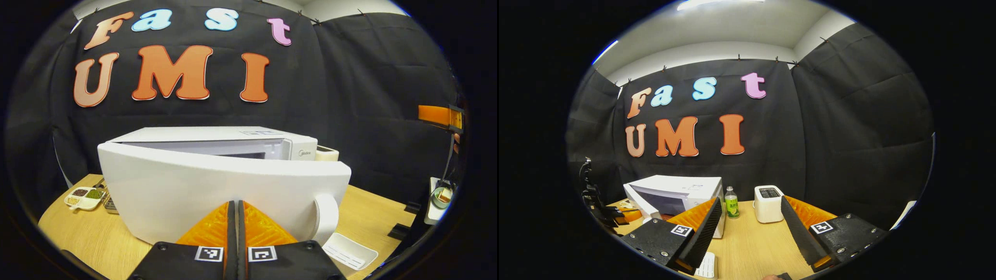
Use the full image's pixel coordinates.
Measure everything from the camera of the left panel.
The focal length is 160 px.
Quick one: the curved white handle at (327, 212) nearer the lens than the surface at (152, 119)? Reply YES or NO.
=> YES
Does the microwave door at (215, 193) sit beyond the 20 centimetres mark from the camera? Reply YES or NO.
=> NO
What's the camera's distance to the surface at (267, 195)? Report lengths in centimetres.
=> That's 15.4 centimetres.
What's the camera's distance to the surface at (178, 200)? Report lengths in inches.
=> The surface at (178, 200) sits about 6.2 inches away.
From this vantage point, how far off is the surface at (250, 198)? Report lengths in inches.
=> Maybe 6.1 inches.
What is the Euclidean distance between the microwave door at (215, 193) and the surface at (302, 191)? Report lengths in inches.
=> Looks like 3.7 inches.
